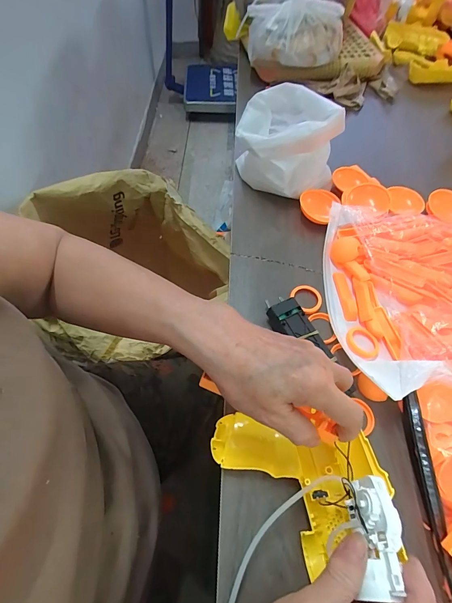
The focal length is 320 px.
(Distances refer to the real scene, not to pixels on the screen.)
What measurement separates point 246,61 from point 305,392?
0.651 m

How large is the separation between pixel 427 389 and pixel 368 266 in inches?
5.87

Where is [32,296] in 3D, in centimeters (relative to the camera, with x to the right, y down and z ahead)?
(-15.6, -0.4, 25.9)

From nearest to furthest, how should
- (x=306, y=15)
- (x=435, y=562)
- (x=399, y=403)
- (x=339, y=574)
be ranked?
(x=339, y=574)
(x=435, y=562)
(x=399, y=403)
(x=306, y=15)

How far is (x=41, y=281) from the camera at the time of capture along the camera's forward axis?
0.260 m

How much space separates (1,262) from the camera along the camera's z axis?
0.229 metres

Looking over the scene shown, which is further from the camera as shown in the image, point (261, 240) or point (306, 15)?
point (306, 15)

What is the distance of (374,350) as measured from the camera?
33.0 centimetres

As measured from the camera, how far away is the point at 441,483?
0.823 ft

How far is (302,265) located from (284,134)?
159mm

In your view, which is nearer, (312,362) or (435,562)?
(312,362)

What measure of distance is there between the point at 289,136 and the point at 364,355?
268 mm

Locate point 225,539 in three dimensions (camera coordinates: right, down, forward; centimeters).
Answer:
(0.0, 18.7, 25.2)

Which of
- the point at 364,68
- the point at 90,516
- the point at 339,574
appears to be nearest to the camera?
the point at 339,574

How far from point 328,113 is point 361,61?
0.343 metres

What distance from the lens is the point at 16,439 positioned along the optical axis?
0.543 ft

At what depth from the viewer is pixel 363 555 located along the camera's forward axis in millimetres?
204

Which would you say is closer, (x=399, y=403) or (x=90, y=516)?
(x=90, y=516)

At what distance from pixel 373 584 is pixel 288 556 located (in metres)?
0.068

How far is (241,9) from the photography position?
643 mm

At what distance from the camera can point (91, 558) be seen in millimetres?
218

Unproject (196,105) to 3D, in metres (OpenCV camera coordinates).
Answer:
(-0.156, -1.041, 1.707)

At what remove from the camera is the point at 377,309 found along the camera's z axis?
0.357 meters
